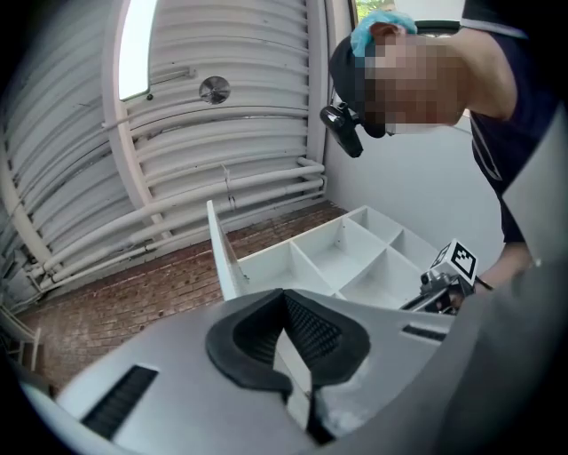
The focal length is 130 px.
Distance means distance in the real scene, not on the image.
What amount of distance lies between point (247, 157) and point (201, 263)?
1.07 metres

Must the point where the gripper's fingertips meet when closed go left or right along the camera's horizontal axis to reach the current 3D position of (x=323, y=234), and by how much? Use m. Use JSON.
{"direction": "right", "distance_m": 0.237}

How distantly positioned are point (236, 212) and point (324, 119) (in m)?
1.08

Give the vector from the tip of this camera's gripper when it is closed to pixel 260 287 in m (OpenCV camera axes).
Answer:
(-0.132, 0.281, 0.589)

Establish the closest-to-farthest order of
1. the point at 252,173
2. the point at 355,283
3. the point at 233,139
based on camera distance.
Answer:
1. the point at 355,283
2. the point at 233,139
3. the point at 252,173

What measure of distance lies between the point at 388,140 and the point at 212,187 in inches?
57.21

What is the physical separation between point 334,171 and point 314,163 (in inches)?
10.44

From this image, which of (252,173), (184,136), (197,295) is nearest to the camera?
(197,295)

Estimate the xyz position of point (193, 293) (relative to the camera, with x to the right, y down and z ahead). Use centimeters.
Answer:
(-56.4, 42.3, 70.7)

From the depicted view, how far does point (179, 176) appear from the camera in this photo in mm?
996

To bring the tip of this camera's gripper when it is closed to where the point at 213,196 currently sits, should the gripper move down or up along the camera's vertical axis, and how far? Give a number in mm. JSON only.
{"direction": "up", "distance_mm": 337}

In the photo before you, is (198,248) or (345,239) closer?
(345,239)

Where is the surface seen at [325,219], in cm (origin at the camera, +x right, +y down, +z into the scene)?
(44.3, -8.4, 136.4)

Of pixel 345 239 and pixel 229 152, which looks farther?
pixel 229 152

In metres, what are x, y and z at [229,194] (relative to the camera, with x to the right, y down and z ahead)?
(-0.444, -0.274, 1.051)

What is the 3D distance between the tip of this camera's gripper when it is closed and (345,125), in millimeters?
261

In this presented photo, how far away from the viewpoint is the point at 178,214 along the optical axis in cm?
108.6

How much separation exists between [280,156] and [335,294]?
145.3 centimetres

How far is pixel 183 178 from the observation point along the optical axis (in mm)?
1033

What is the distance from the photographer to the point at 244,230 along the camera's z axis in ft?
4.01

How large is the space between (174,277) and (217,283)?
14.57 inches

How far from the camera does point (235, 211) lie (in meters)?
1.15

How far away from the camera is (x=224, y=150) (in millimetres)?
1107

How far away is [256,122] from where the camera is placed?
110.6 centimetres

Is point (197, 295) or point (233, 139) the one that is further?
point (233, 139)

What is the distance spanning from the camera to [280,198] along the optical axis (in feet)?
4.50

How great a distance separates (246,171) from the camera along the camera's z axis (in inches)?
52.77
